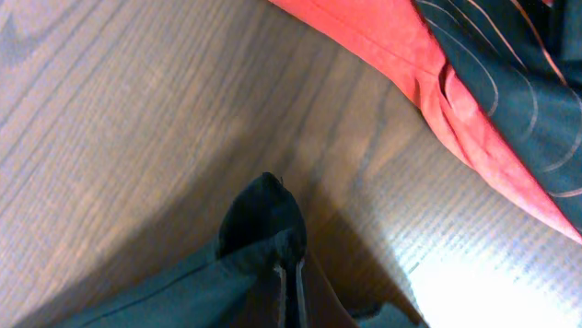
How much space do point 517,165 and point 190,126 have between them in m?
0.19

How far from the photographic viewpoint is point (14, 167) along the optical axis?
0.787 feet

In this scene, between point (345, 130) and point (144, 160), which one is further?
point (144, 160)

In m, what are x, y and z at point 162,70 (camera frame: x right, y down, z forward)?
(-0.087, -0.063, 0.201)

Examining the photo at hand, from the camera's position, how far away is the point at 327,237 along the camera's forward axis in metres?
0.18

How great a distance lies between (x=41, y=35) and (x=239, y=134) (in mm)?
181

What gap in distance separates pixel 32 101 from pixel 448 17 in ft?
0.96

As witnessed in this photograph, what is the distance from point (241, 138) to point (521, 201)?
15.6 cm

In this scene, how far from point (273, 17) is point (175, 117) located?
91 millimetres

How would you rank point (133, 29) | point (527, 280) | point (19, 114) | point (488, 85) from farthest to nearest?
point (19, 114) > point (133, 29) > point (527, 280) > point (488, 85)

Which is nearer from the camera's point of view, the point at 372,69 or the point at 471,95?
the point at 471,95

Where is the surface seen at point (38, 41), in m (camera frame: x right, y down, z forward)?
(-0.195, -0.094, 0.226)

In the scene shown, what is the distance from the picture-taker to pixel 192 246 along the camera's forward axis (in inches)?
8.00

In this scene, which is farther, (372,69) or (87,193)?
(87,193)

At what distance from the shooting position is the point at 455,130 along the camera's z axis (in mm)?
149

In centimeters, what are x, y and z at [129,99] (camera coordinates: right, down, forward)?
(-11.4, -4.6, 20.9)

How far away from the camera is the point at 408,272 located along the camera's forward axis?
0.555ft

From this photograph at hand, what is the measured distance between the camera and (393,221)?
0.556 feet

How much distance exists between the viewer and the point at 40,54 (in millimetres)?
227

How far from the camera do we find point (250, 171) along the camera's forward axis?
0.19 meters

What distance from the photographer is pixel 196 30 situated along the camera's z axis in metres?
0.19

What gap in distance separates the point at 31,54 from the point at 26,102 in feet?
0.12

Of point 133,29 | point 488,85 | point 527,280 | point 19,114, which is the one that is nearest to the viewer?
point 488,85
